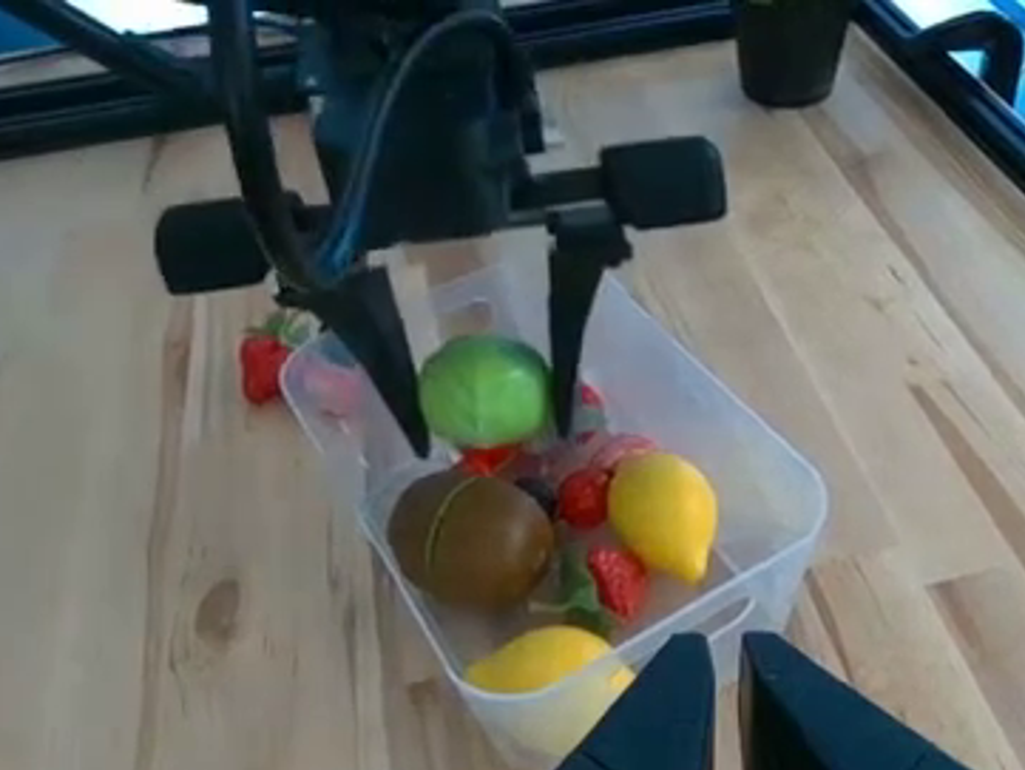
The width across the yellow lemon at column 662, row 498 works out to 4 cm.
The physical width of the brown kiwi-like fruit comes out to 7 cm.
